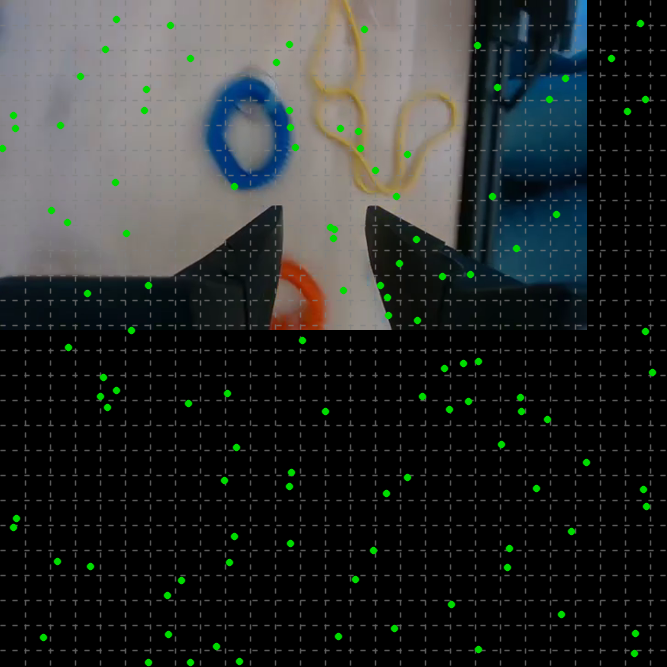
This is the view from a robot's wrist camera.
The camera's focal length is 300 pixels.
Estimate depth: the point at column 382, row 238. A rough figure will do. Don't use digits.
Nine centimetres.
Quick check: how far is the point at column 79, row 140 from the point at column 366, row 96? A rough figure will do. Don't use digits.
Fifteen centimetres.
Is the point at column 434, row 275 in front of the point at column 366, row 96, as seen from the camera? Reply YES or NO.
YES.
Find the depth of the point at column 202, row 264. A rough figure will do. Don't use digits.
Six centimetres.
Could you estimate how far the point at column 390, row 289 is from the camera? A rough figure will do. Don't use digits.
Eight centimetres.
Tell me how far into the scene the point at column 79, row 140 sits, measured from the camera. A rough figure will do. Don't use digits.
Fourteen centimetres.
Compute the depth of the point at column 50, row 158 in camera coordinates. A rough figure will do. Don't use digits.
Thirteen centimetres.
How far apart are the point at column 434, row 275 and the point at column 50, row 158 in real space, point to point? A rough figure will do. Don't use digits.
Sixteen centimetres.
